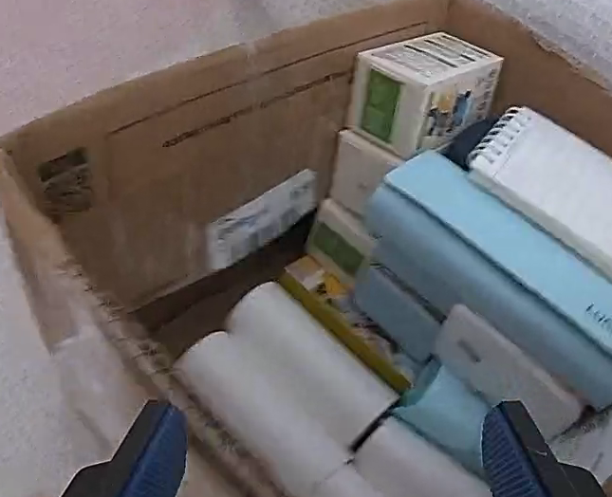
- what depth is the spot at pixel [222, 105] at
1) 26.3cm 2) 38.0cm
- 1)
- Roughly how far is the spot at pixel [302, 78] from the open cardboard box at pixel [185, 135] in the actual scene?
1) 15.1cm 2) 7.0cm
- 2)
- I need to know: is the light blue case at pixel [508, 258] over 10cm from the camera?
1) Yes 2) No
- 1)
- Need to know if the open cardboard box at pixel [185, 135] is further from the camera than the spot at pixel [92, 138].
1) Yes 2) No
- 1)
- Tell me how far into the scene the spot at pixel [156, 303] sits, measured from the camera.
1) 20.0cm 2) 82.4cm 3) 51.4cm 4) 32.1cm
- 4)
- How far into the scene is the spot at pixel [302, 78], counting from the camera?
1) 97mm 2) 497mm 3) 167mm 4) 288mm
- 4)
